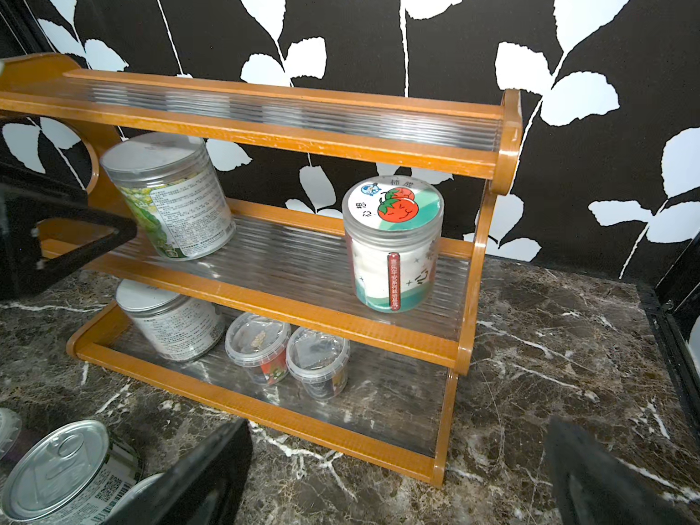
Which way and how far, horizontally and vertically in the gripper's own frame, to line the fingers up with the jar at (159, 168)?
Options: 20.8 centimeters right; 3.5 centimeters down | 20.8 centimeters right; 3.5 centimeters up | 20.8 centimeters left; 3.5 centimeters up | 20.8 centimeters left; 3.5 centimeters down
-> 20.8 centimeters left; 3.5 centimeters up
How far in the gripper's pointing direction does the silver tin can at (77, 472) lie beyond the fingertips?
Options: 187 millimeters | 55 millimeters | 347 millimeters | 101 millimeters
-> 101 millimeters
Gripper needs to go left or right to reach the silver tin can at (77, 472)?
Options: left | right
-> left
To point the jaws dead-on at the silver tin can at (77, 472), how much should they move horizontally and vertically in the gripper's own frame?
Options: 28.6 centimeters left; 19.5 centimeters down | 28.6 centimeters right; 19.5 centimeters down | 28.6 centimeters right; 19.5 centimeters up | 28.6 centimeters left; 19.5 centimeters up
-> 28.6 centimeters left; 19.5 centimeters down
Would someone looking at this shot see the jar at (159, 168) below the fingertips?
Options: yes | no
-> no
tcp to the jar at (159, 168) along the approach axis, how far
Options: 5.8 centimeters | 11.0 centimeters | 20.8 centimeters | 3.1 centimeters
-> 20.8 centimeters
